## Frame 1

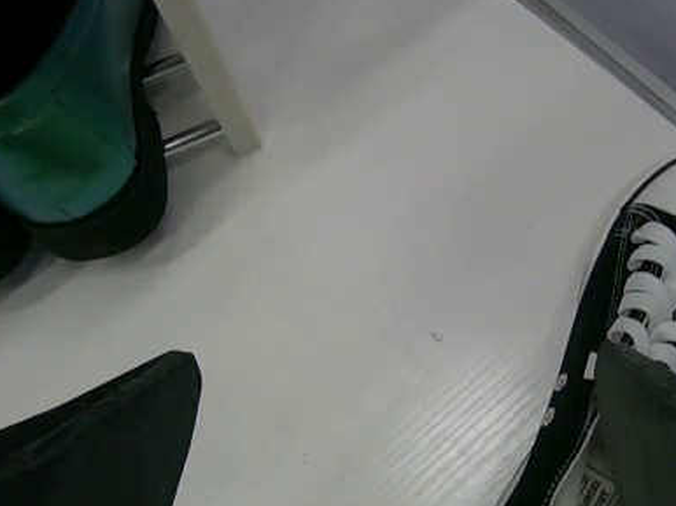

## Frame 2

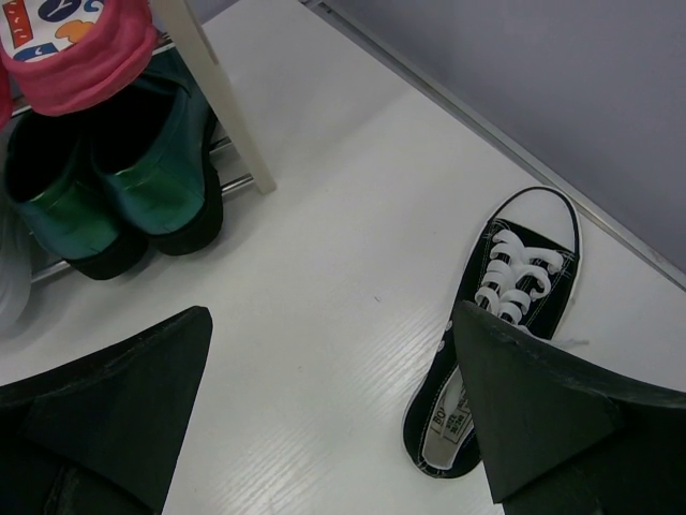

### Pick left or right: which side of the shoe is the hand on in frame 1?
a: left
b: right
b

